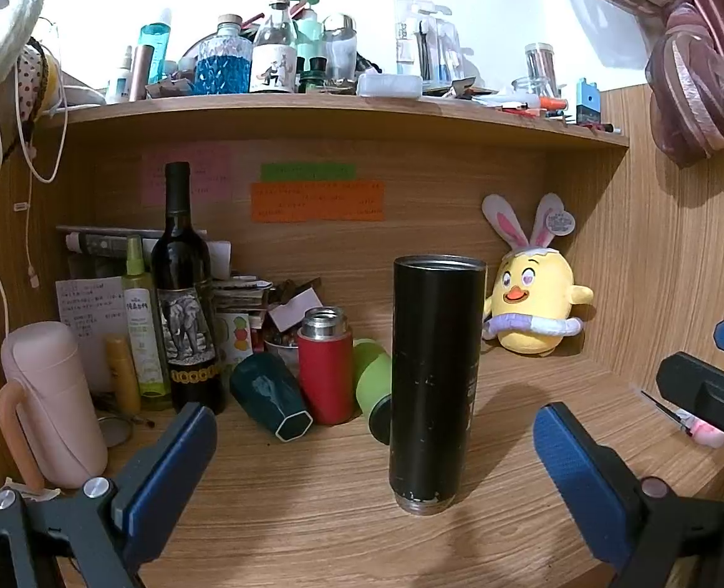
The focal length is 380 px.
<question>Is the tall black tumbler at [434, 381] farther from the camera than the wine bottle at [186, 305], or is it the other way around?</question>
<answer>wine bottle</answer>
<question>Is the dark teal cup at [269, 393] farther from the camera than the wooden desk at [350, 573], or is it the other way around?</question>
<answer>dark teal cup</answer>
<question>Is the pink cup at [53, 400] farther from the camera than the green cup at [372, 386], or is it the other way around?</question>
<answer>green cup</answer>
<question>Is pixel [704, 325] farther from the camera than pixel [481, 210], or is it the other way around?</question>
<answer>pixel [481, 210]</answer>
<question>Is pixel [207, 400] farther from the camera than pixel [297, 534], or is it the other way around?</question>
<answer>pixel [207, 400]</answer>
<question>Is the red flask at [325, 364] farther from the camera than pixel [289, 95], or is it the other way around?</question>
<answer>red flask at [325, 364]</answer>
<question>closest to cam between pixel [387, 358] and pixel [454, 408]?</question>
<answer>pixel [454, 408]</answer>
<question>How far from the dark teal cup at [269, 393] is pixel [387, 358], in metres? Just the number.</question>
<answer>0.150</answer>
